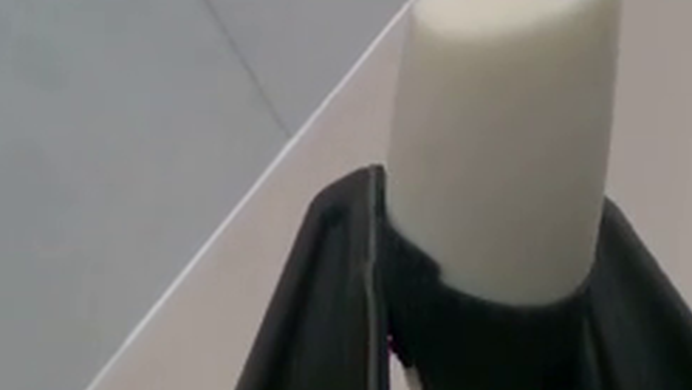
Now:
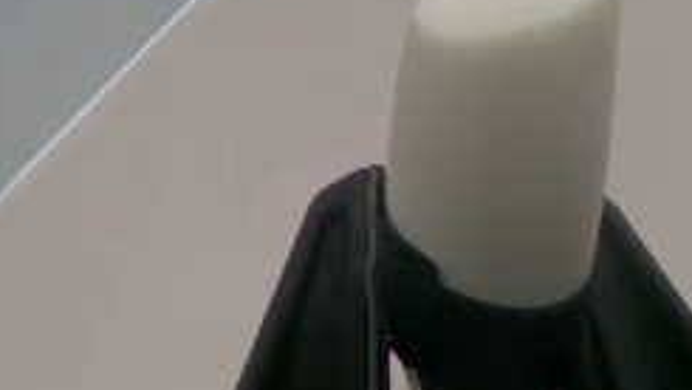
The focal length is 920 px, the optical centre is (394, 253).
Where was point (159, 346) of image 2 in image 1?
out of view
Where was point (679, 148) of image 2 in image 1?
out of view
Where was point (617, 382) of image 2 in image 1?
on the gripper
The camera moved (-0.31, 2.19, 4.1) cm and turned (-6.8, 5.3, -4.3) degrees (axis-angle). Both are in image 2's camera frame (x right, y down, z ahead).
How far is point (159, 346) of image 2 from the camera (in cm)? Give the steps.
Match in image 1: out of view, so can't triangulate
Depth by eye ≈ 52.5 cm
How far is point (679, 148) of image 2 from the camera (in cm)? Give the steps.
Match in image 1: out of view, so can't triangulate
Depth by eye ≈ 53.4 cm
